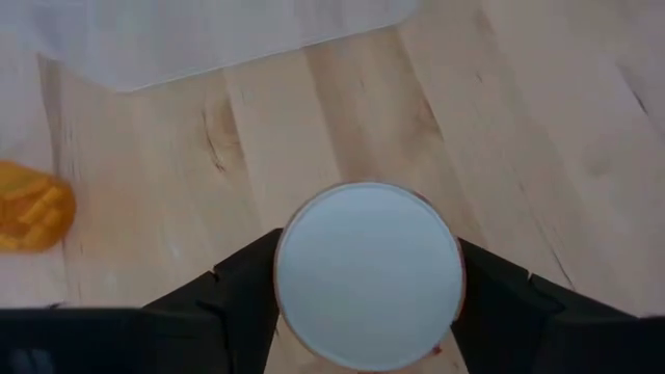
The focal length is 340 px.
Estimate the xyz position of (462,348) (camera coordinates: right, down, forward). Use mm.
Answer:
(34, 42, 88)

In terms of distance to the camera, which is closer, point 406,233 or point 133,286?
point 406,233

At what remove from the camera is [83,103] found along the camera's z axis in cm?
17.2

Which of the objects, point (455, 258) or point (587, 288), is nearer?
point (455, 258)

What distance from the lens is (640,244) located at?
14.6 centimetres

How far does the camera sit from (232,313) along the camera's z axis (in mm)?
62

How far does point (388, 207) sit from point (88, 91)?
17.7 centimetres

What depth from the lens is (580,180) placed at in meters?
0.15

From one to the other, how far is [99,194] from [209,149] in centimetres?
5.7

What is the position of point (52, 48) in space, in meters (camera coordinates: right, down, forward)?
(-0.151, -0.076, 0.178)

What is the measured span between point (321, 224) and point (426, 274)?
0.03 meters

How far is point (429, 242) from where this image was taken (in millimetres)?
80

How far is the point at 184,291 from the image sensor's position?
2.57 inches

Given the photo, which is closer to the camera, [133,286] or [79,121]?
[133,286]

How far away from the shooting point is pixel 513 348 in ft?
0.22

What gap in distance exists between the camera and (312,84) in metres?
0.17

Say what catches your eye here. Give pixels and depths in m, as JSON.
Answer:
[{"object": "white cap", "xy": [370, 275], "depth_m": 0.080}]

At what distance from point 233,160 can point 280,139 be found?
0.081 feet
